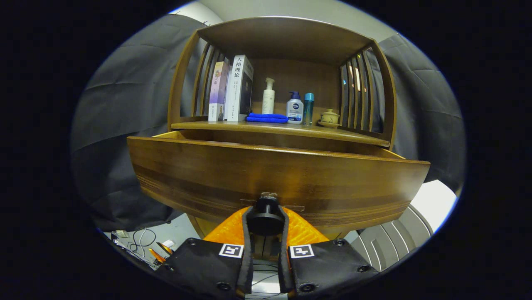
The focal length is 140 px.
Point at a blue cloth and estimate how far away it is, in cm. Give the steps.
Pixel: (255, 117)
Edge pixels: (247, 116), (287, 119)
Apparent size = √((287 − 247)² + (119 − 116)²) = 40 px
Actual size ≈ 13.1 cm
Distance from the camera = focal length × actual size / apparent size = 140 × 13.1 / 40 = 45.9 cm
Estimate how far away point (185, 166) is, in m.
0.143
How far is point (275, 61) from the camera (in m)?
0.498
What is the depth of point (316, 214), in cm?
15.1
